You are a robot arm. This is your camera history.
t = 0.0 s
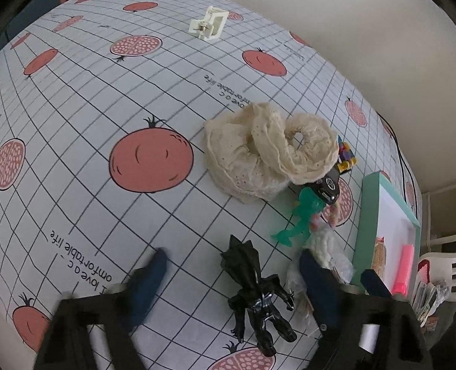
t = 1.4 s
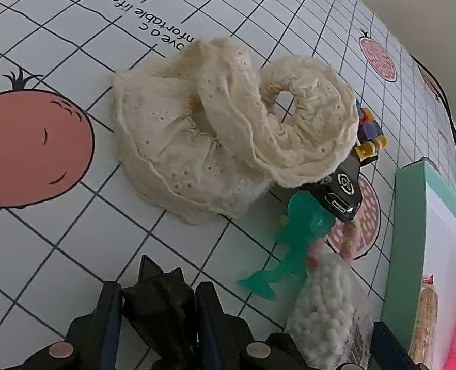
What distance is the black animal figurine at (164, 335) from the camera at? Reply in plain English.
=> About 0.099 meters from the camera.
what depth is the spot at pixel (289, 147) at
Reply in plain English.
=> That's 0.131 meters.
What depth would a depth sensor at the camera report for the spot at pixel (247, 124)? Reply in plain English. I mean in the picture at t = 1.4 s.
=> Roughly 0.117 meters.
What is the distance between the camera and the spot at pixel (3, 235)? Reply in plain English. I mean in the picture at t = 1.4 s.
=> Depth: 0.104 meters.
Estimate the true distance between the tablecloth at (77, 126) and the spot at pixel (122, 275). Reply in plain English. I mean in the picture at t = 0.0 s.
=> About 0.140 meters.
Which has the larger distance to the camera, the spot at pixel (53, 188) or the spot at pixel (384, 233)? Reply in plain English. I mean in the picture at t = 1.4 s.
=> It's the spot at pixel (384, 233).
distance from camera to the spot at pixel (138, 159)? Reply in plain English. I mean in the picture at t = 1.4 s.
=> That's 0.126 meters.
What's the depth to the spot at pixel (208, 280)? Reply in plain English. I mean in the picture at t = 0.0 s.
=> Depth: 0.133 meters.
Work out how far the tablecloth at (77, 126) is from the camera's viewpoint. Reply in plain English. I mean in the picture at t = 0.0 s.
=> Close to 0.133 meters.
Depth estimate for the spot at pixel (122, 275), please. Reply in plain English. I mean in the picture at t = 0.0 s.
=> Close to 0.114 meters.
